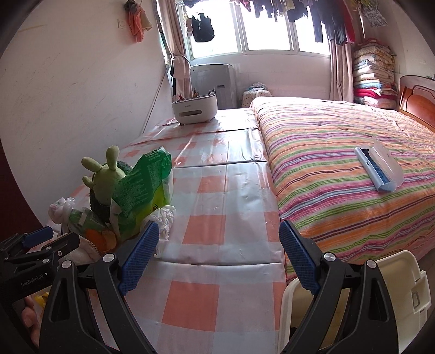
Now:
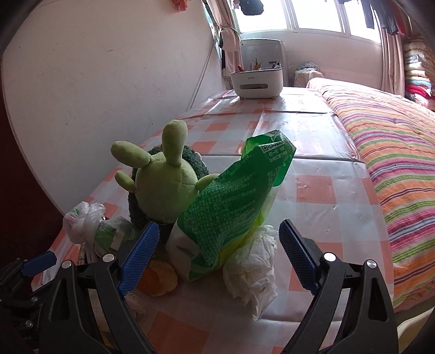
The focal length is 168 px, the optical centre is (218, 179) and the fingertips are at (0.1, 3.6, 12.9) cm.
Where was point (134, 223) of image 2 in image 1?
[92, 209]
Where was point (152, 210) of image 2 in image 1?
[102, 198]
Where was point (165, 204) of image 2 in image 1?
[108, 192]
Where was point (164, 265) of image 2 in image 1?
[109, 233]
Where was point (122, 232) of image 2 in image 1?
[85, 214]
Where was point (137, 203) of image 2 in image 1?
[94, 195]
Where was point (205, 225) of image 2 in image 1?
[121, 192]
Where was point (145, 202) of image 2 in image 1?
[98, 192]
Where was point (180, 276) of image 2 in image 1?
[118, 240]
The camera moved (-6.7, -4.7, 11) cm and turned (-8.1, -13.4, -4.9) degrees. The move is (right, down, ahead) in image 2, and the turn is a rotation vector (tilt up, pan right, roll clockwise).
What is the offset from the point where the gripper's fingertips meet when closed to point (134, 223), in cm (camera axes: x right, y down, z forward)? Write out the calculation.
In image 1: (92, 209)
Lens distortion: significant, but it mostly cancels in the depth
Corrected for the turn = (92, 209) rotated by (8.1, 13.4, 4.9) degrees = (145, 175)
Disparity in y = 175 - 223 = -48 px
Pixels from centre = 175 - 179 = -4 px
Depth = (focal length × move down - pixels from centre × move ahead) / disparity = (168 × (-4.7) - (-4) × 11) / (-48) = (-789.6 - (-44)) / (-48) = -745.6 / (-48) = 15.5 cm
Right of the camera ≈ -8.8 cm
Down from the camera ≈ 4.6 cm
Offset = (right, down, depth) - fingertips = (-8.8, 4.6, 15.5) - (0.1, 3.6, 12.9) = (-8.9, 1.0, 2.6) cm
Would the fingertips close on that exact spot? no
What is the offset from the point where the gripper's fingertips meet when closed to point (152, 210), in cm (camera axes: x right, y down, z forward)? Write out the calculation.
In image 1: (102, 198)
Lens distortion: significant, but it mostly cancels in the depth
Corrected for the turn = (102, 198) rotated by (8.1, 13.4, 4.9) degrees = (153, 166)
Disparity in y = 166 - 210 = -44 px
Pixels from centre = 166 - 179 = -13 px
Depth = (focal length × move down - pixels from centre × move ahead) / disparity = (168 × (-4.7) - (-13) × 11) / (-44) = (-789.6 - (-143)) / (-44) = -646.6 / (-44) = 14.7 cm
Right of the camera ≈ -6.2 cm
Down from the camera ≈ 3.0 cm
Offset = (right, down, depth) - fingertips = (-6.2, 3.0, 14.7) - (0.1, 3.6, 12.9) = (-6.3, -0.6, 1.8) cm
Would the fingertips close on that exact spot? no
